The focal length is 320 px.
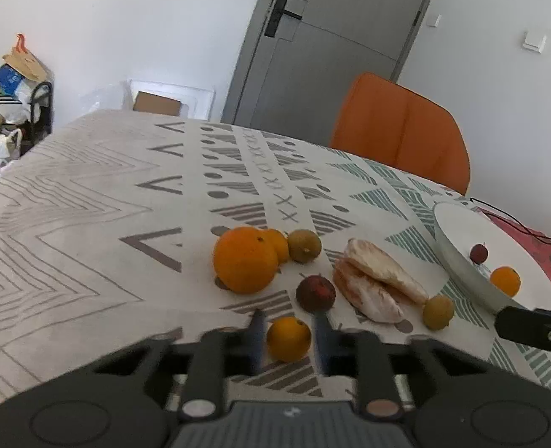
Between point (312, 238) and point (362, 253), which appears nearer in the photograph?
point (362, 253)

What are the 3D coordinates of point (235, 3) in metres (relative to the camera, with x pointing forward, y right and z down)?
(1.249, -0.210, -1.085)

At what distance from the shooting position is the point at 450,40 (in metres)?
1.172

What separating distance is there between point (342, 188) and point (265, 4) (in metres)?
1.378

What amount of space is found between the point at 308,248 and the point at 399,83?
1.723m

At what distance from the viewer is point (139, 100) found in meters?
1.400

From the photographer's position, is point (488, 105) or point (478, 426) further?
point (488, 105)

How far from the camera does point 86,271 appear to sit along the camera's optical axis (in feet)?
0.533

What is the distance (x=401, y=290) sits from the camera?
0.223 m

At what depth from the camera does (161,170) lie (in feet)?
0.936

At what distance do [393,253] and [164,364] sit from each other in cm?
24.9

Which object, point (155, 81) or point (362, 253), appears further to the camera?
point (155, 81)

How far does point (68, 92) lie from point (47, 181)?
5.165 feet

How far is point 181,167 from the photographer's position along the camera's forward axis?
30.1 centimetres

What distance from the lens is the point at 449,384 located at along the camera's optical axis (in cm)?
5.9

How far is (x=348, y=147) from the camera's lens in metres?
0.692

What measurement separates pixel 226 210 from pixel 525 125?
3.689ft

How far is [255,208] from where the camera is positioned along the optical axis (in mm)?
270

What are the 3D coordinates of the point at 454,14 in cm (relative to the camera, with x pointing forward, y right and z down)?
(112.7, 88.1, -108.5)

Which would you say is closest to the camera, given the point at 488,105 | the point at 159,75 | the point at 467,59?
the point at 488,105

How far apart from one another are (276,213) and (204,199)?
0.063 meters

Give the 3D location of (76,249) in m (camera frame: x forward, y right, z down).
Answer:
(0.173, -0.129, 0.014)

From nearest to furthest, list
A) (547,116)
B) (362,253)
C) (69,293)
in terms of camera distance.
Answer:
1. (69,293)
2. (362,253)
3. (547,116)
